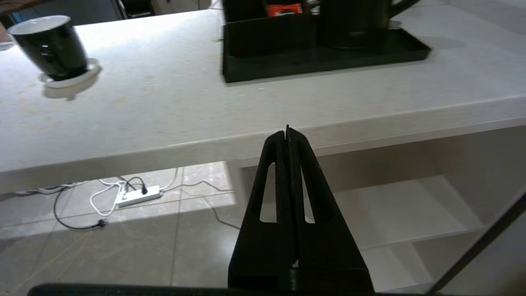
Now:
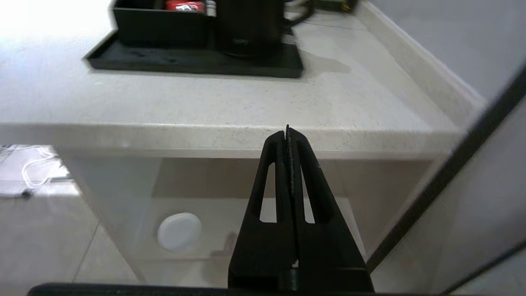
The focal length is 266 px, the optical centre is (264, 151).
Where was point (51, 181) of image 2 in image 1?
[119, 209]
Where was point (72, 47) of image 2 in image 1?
[190, 68]
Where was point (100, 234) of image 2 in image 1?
[180, 251]
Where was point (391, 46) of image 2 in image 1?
[488, 13]
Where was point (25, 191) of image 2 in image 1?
[99, 222]
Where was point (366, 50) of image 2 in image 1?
[463, 22]
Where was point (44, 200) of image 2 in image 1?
[118, 226]
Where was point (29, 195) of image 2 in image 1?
[103, 225]
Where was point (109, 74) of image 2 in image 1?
[247, 85]
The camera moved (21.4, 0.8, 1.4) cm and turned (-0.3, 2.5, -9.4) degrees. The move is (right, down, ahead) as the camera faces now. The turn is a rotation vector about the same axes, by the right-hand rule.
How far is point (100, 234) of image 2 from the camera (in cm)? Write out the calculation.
Same point in image 1: (180, 251)
Lens distortion: small
Without the rotation = (180, 251) rotated by (0.3, -2.5, 9.4) degrees = (152, 235)
Parallax in x = 152 - 100 = 52 px
Pixels from centre = 152 - 264 = -112 px
Depth = (focal length * move right - pixels from centre * move ahead) / parallax = (266 * 21.4 - (-112) * 1.4) / 52 = (5692.4 - (-156.8)) / 52 = 5849.2 / 52 = 112.5 cm
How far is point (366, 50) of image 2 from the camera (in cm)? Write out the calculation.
Same point in image 1: (463, 22)
Lens distortion: small
Without the rotation = (463, 22) rotated by (0.3, -2.5, 9.4) degrees = (464, 57)
Parallax in x = 464 - 366 = 98 px
Pixels from centre = 464 - 264 = 200 px
Depth = (focal length * move right - pixels from centre * move ahead) / parallax = (266 * 21.4 - 200 * 1.4) / 98 = (5692.4 - 280) / 98 = 5412.4 / 98 = 55.2 cm
